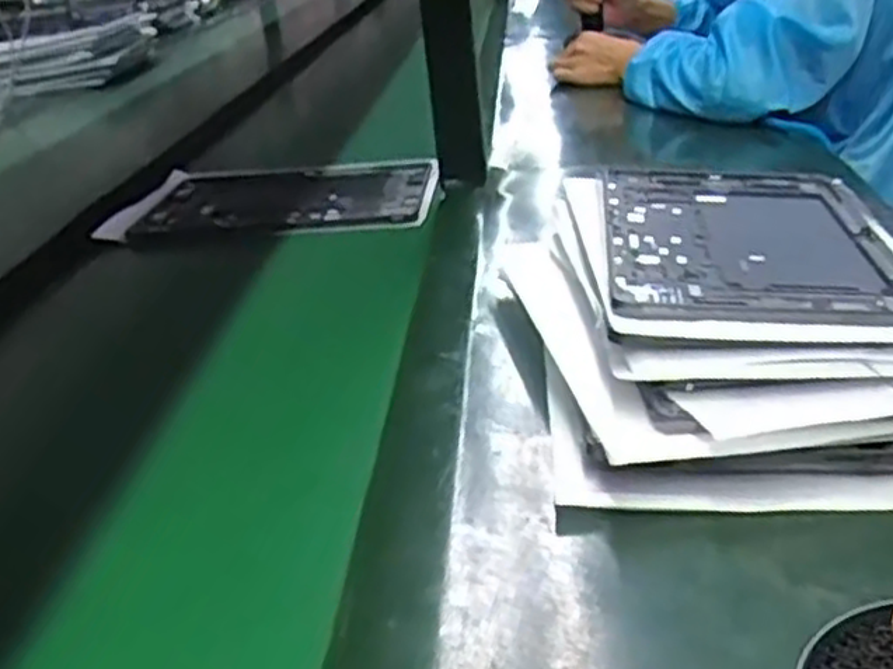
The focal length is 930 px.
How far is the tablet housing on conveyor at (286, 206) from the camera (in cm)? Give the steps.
Opposite edges: (115, 213), (436, 192)
Real size ≈ 30.4 cm
Apparent size = √((436 - 115)² + (213 - 192)²) = 322 px
Depth = focal length × real size / apparent size = 930 × 30.4 / 322 = 87.8 cm
